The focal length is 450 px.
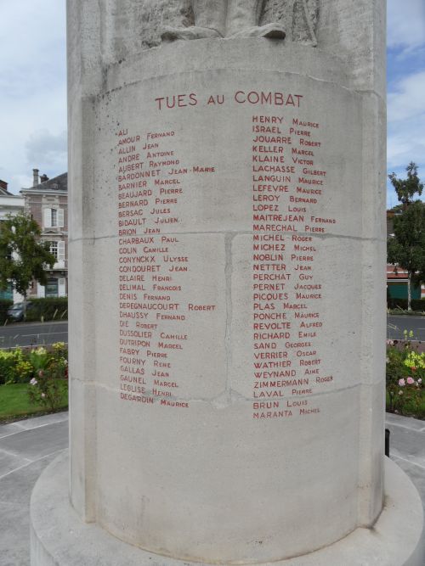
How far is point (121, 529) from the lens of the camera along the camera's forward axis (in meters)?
3.91

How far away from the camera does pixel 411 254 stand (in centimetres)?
3869

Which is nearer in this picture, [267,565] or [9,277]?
[267,565]

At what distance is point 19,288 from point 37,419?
1284 inches

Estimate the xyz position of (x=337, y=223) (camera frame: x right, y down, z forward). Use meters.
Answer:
(1.07, -0.51, 3.91)

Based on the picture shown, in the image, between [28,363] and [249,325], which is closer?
[249,325]

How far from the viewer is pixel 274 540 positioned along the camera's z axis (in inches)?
143

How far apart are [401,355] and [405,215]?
31.8 m

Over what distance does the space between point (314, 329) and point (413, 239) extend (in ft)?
128

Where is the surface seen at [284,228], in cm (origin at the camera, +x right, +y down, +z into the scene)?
(58, -44, 367)

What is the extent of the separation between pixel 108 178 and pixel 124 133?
0.42m

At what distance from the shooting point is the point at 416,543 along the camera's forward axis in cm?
378

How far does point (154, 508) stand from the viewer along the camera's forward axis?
12.4 feet

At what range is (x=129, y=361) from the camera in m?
3.95

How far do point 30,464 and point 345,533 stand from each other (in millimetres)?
4327

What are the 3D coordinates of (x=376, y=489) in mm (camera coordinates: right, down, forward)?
(1517, 1915, 4207)

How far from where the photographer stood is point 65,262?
53.2m

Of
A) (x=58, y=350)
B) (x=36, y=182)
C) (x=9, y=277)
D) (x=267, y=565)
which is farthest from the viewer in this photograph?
(x=36, y=182)

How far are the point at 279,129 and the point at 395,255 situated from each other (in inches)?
1531

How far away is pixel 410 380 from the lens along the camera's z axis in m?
8.34

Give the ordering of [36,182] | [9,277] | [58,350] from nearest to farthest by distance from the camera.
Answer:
[58,350] < [9,277] < [36,182]

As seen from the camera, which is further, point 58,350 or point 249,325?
point 58,350

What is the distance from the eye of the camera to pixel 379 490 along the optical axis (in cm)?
430
